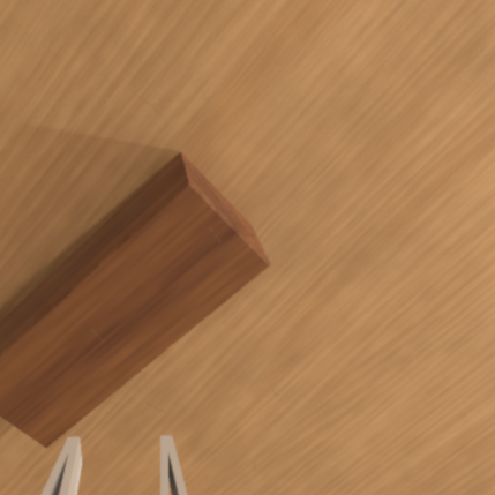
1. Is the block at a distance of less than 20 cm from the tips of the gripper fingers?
Yes
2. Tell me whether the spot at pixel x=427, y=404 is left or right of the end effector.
right
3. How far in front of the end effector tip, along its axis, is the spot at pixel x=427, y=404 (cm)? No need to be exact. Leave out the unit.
14
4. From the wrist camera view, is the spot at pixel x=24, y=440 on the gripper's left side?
Yes
